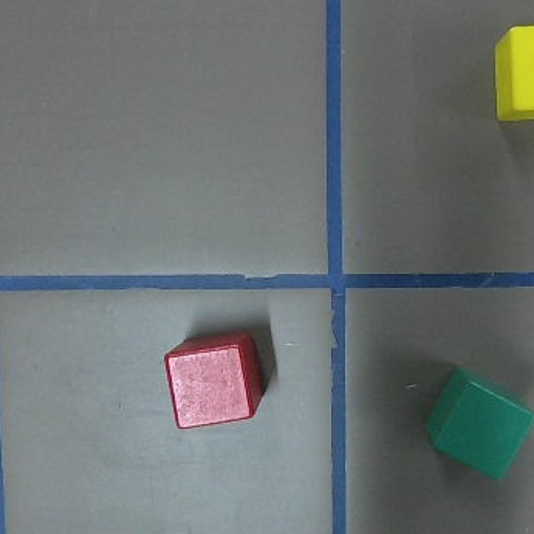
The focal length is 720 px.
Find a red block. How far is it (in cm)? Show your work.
Position in the image: (212, 370)
Edge pixels: (168, 386), (259, 373)
Span in pixels = √((259 - 168)² + (386 - 373)²) = 92 px
Real span ≈ 5.8 cm
Depth = focal length · real span / span in pixels = 720 · 5.8 / 92 = 45.4 cm
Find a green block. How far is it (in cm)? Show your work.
Position in the image: (482, 424)
Edge pixels: (460, 460), (498, 387)
Span in pixels = √((498 - 460)² + (460 - 387)²) = 82 px
Real span ≈ 5.2 cm
Depth = focal length · real span / span in pixels = 720 · 5.2 / 82 = 45.7 cm
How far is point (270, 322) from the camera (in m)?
0.494
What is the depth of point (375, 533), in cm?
51.1
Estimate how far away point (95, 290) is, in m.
0.489
